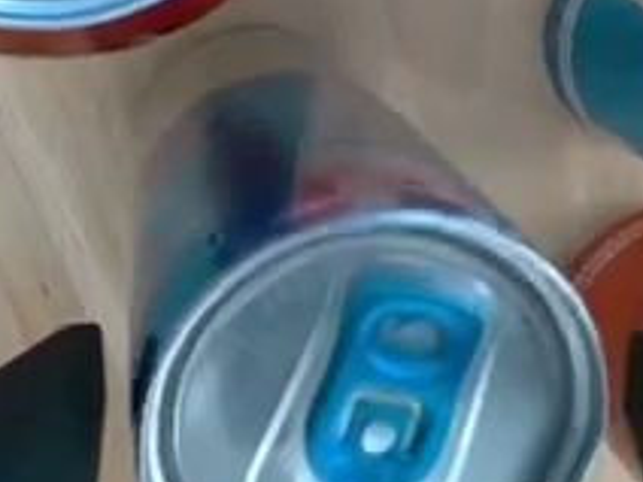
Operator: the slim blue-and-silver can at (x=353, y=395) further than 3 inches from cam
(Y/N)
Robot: Y
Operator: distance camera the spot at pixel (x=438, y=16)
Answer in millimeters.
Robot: 233
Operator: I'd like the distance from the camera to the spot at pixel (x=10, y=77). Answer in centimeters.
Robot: 26.3
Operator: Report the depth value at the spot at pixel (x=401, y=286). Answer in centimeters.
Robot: 10.2
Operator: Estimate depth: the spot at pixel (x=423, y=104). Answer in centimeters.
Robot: 24.0
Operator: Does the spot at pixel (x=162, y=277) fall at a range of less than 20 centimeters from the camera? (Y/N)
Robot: Y
